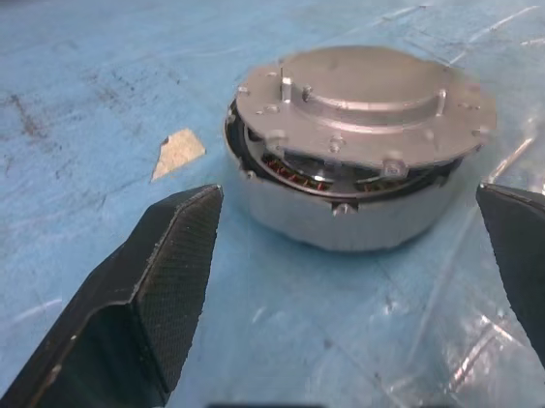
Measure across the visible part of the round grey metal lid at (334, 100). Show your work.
Real span: about 8.6 cm
Opposite edges: (244, 82), (488, 132)
Span in pixels = sqrt((488 - 244)^2 + (132 - 82)^2) = 249 px
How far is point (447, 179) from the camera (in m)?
0.127
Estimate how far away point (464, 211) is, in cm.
15.9
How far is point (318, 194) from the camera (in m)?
0.122
